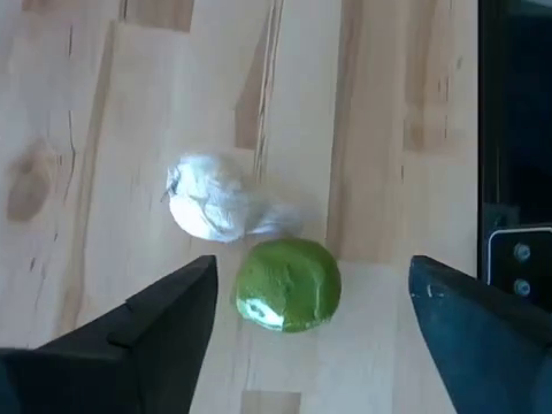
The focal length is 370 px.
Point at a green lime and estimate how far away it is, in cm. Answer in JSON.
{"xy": [288, 280], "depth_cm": 16.0}
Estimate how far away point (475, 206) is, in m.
0.224
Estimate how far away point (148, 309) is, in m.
0.070
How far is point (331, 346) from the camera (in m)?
0.198
